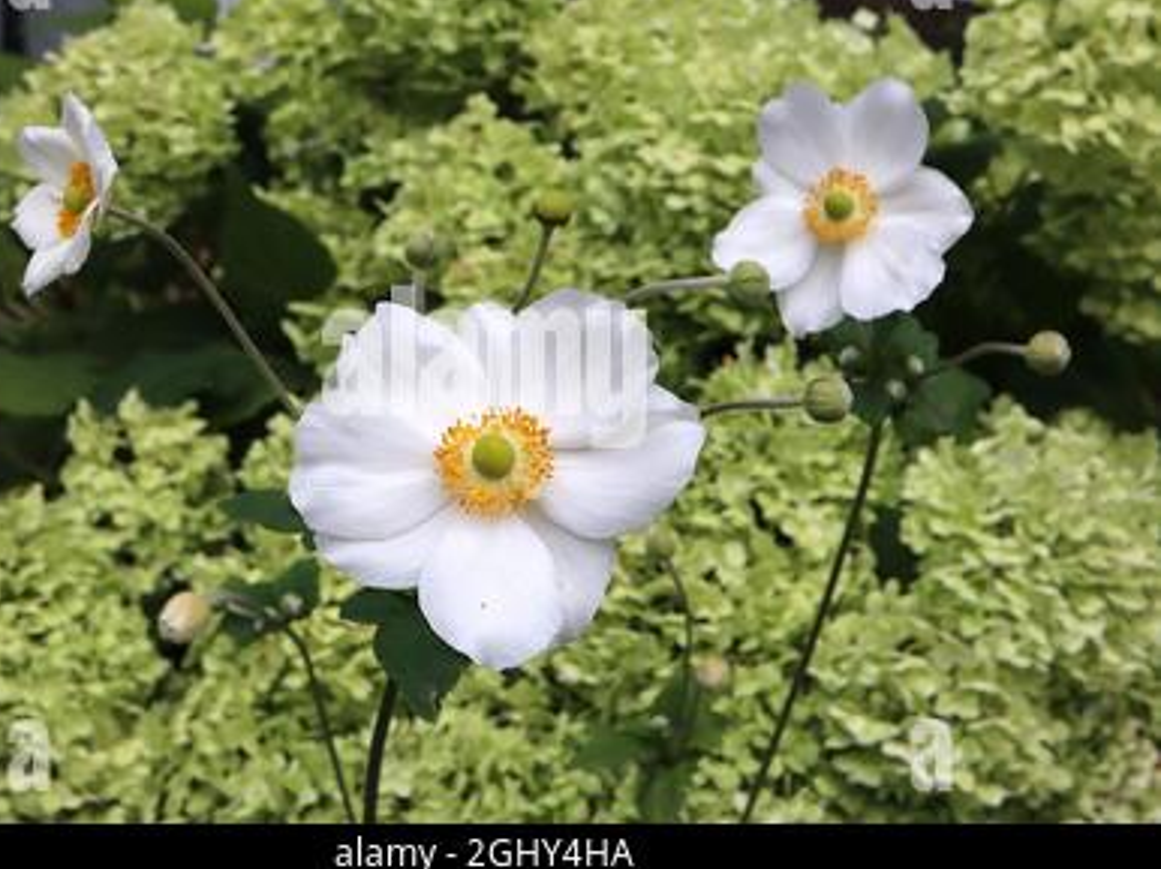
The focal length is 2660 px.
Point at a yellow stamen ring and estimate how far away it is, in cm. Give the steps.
Location: (494, 461)
Edges: (443, 482), (548, 440)
Size in the image = sqrt((548 - 443)**2 + (482 - 440)**2) = 113 px
Physical size ~ 2.1 cm
Distance = focal length * physical size / size in the image = 2660 * 2.1 / 113 = 49.4 cm
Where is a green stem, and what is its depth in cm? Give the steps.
Location: (816, 620)
Edges: (747, 822), (882, 422)
Size in the image = sqrt((882 - 747)**2 + (822 - 422)**2) = 422 px
Physical size ~ 9.4 cm
Distance = focal length * physical size / size in the image = 2660 * 9.4 / 422 = 59.3 cm
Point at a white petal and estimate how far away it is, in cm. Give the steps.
Location: (627, 476)
Edges: (554, 521), (699, 425)
Size in the image = sqrt((699 - 554)**2 + (521 - 425)**2) = 174 px
Physical size ~ 3.1 cm
Distance = focal length * physical size / size in the image = 2660 * 3.1 / 174 = 47.4 cm
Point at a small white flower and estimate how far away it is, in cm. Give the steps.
Location: (494, 464)
Edges: (305, 518), (693, 407)
Size in the image = sqrt((693 - 305)**2 + (518 - 407)**2) = 404 px
Physical size ~ 7.4 cm
Distance = focal length * physical size / size in the image = 2660 * 7.4 / 404 = 48.7 cm
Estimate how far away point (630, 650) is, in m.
0.709
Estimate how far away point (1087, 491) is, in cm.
71.7
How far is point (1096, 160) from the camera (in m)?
0.765
